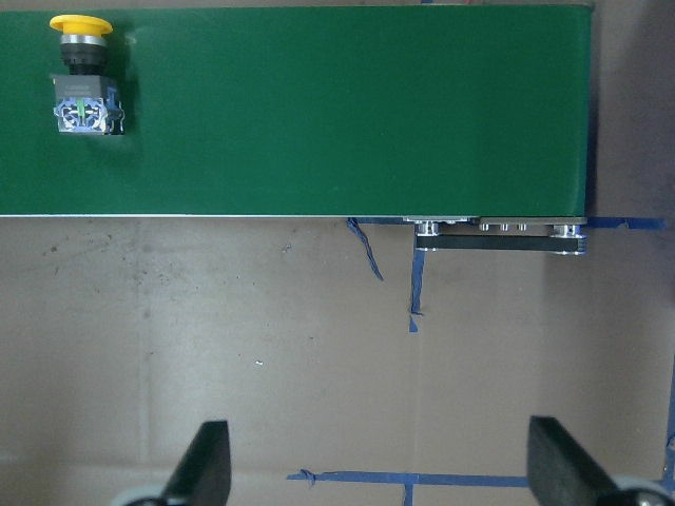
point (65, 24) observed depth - 346 millimetres.
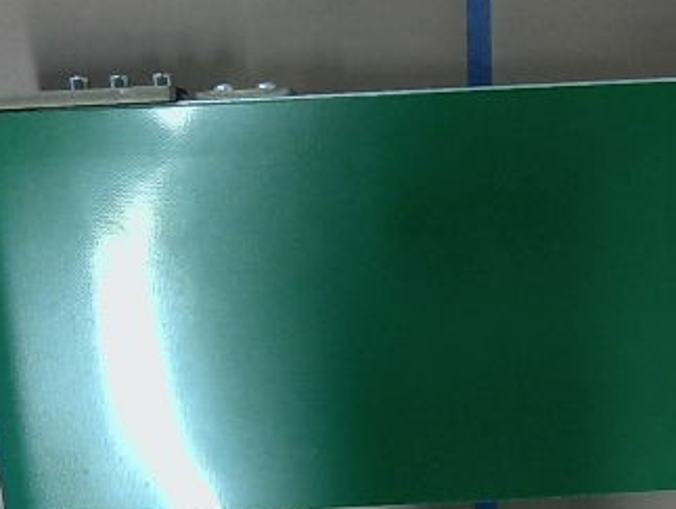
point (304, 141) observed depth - 340 millimetres.
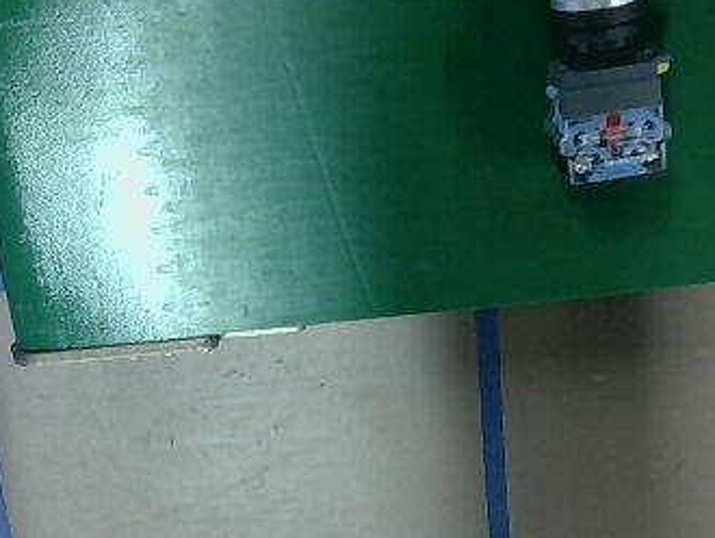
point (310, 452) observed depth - 478 millimetres.
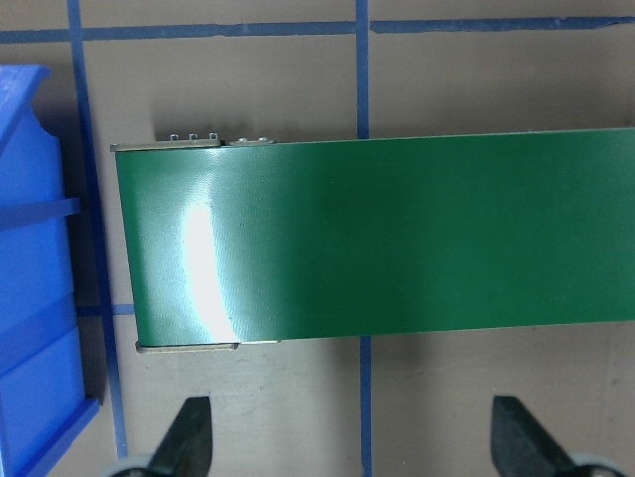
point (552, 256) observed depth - 356 millimetres.
